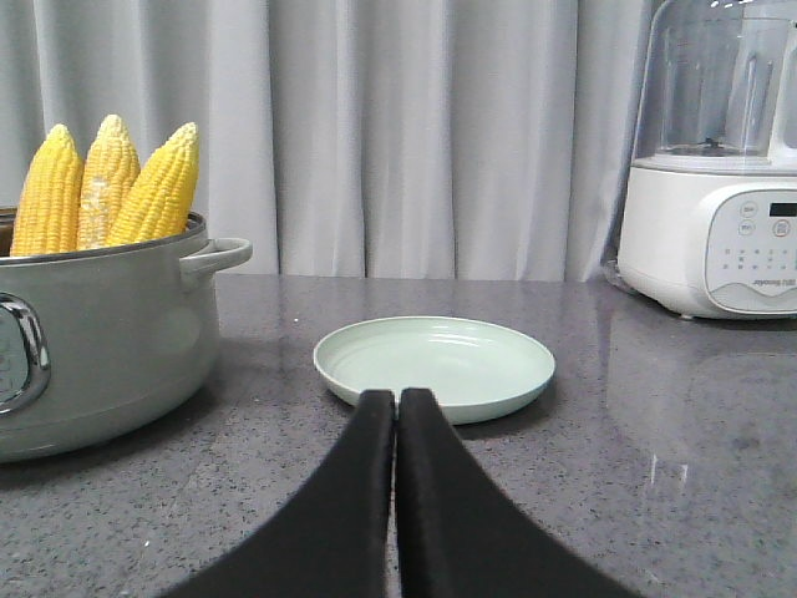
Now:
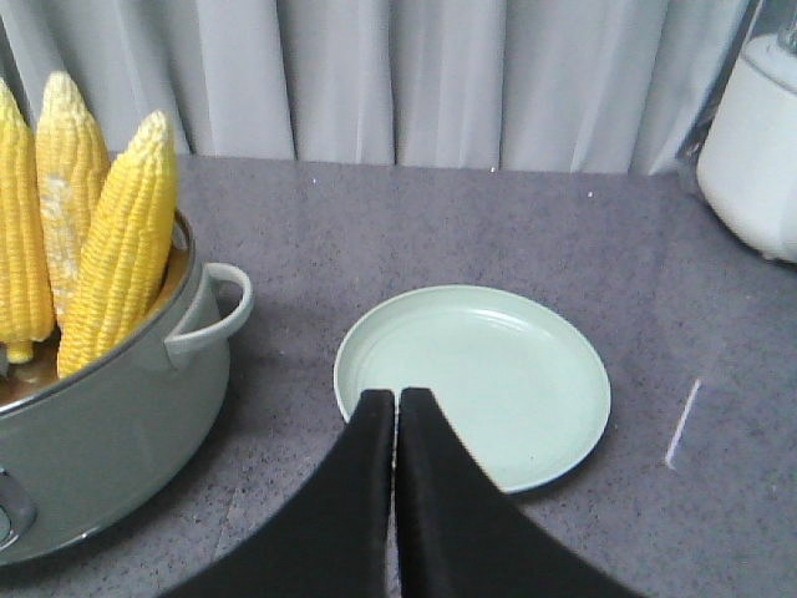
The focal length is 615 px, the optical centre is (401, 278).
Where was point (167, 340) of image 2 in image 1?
[181, 259]
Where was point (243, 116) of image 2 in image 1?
[236, 235]
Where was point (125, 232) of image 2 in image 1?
[155, 196]
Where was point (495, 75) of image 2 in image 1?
[446, 197]
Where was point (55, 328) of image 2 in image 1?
hidden
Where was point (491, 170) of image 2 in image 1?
[448, 279]
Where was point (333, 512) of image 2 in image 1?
on the gripper
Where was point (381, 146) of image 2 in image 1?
[354, 262]
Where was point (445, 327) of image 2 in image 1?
[412, 343]
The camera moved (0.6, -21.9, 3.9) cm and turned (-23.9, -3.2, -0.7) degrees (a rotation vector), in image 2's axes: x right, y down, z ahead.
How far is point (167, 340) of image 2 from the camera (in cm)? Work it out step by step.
Same point in image 1: (181, 259)
Lens distortion: small
With the camera's turn undone = (181, 259) rotated by (23.9, 3.2, 0.7) degrees = (200, -17)
Shift in y = -17 - 340 = -357 px
Pixels from centre = -17 - 278 = -295 px
Depth = (focal length × move down - pixels from centre × move ahead) / shift = (615 × (-21.9) - (-295) × 3.9) / (-357) = (-13468.5 - (-1150.5)) / (-357) = -12318 / (-357) = 34.5 cm
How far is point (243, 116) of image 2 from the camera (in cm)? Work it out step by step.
Same point in image 1: (236, 235)
Lens distortion: small
With the camera's turn undone = (236, 235) rotated by (23.9, 3.2, 0.7) degrees = (256, -47)
Shift in y = -47 - 116 = -163 px
Pixels from centre = -47 - 278 = -325 px
Depth = (focal length × move down - pixels from centre × move ahead) / shift = (615 × (-21.9) - (-325) × 3.9) / (-163) = (-13468.5 - (-1267.5)) / (-163) = -12201 / (-163) = 74.9 cm
